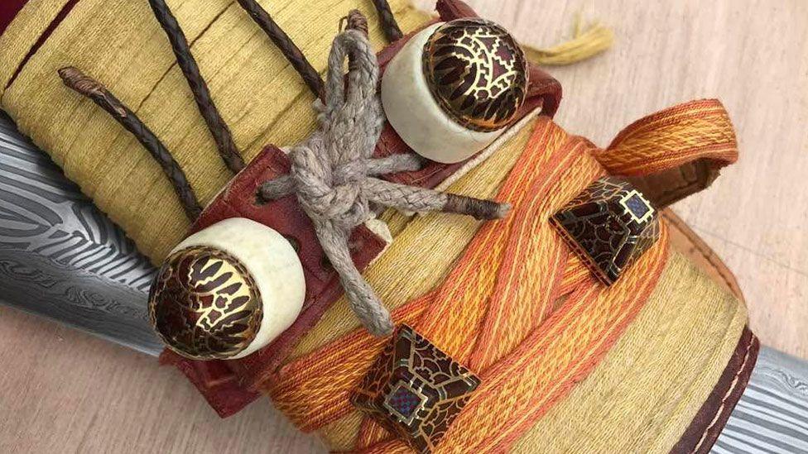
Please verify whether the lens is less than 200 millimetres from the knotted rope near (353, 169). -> Yes
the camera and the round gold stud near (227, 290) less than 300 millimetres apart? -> Yes
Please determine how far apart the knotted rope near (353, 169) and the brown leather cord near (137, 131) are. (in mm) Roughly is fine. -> 36 millimetres
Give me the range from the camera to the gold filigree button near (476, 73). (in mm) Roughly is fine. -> 131 millimetres
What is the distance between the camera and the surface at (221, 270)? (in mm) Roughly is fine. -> 128 millimetres
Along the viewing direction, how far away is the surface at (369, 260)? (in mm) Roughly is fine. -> 142 millimetres
